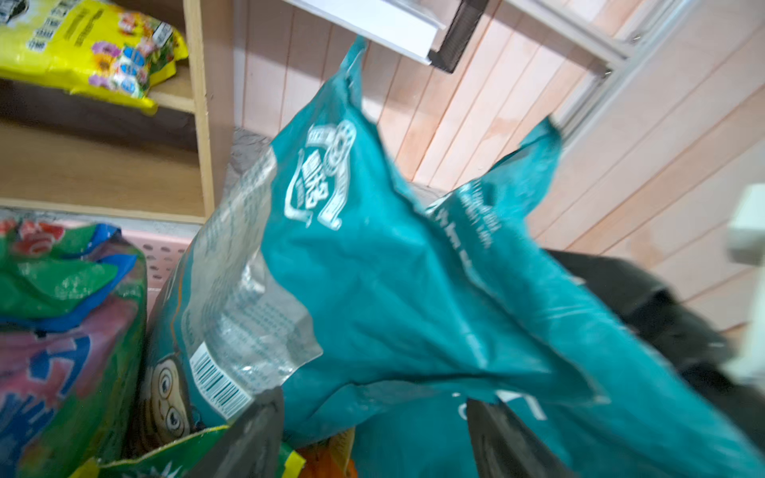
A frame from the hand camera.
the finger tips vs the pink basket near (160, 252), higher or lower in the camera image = lower
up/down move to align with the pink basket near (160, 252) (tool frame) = 1.6 in down
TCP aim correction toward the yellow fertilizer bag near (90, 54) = 8.8 in left; 4.7 in up
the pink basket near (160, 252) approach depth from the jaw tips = 7.0 in
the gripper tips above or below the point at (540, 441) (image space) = above
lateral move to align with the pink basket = 8.6 in left
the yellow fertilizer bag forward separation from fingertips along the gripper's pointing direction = 7.4 in
